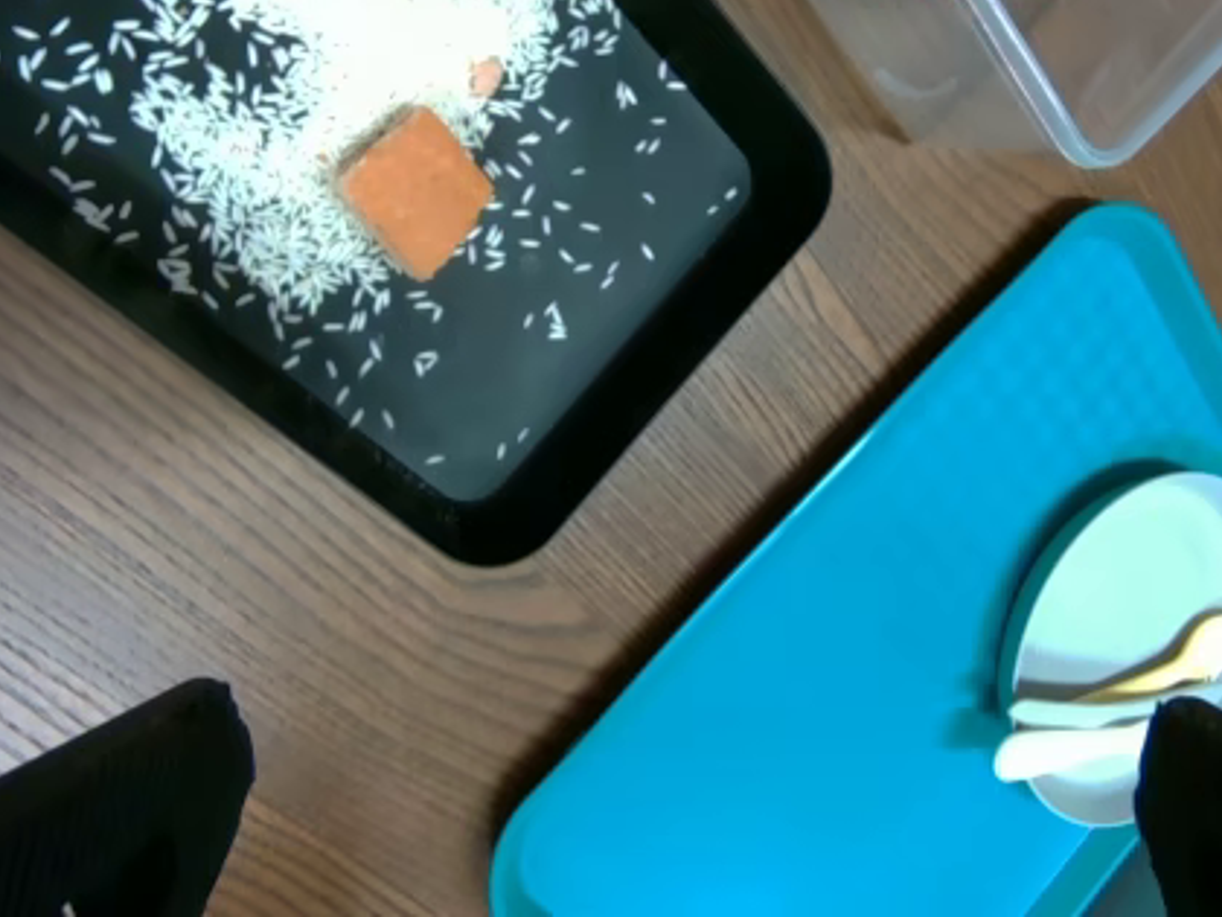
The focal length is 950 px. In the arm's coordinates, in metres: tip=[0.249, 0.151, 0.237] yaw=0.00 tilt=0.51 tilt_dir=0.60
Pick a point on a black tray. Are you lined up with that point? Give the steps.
Black tray: pixel (481, 499)
Spot straight below the gripper: (388, 374)
Gap right in the image ≈ 0.030 m
Gap up in the image ≈ -0.046 m
Image right, in the arm's axes = (cos(yaw), sin(yaw)) = (cos(0.00), sin(0.00)) = (1.000, 0.000)
Image up, in the arm's axes = (-sin(yaw), cos(yaw)) = (0.000, 1.000)
Move = gap right × image right + gap up × image up = 0.030 × (1.000, 0.000) + (-0.046) × (0.000, 1.000) = (0.030, -0.046) m
New position = tip + move = (0.249, 0.151) + (0.030, -0.046) = (0.279, 0.105) m
Distance to move = √(0.030² + (-0.046)²) = 0.055 m
Lined up (within 0.02 m)? 0.055 ≥ 0.02, so no
